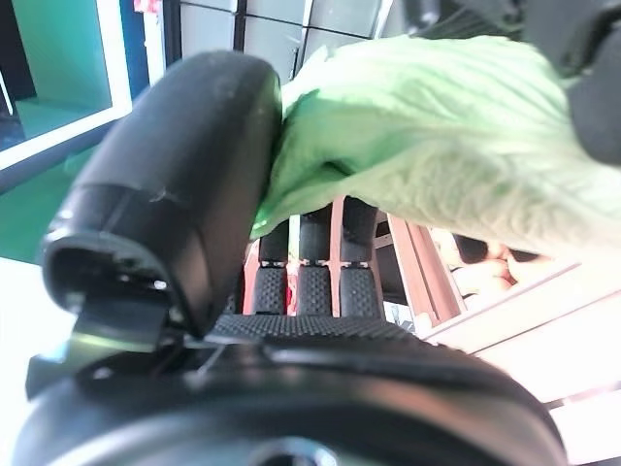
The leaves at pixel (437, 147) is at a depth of 0.088 metres.
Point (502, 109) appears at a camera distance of 0.088 metres.
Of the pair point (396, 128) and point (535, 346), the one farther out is point (535, 346).
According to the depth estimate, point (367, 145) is 0.090 metres from the camera.
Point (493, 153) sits 0.087 metres from the camera.
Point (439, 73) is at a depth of 0.091 metres.
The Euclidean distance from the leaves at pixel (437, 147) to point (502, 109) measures 0.023 metres.
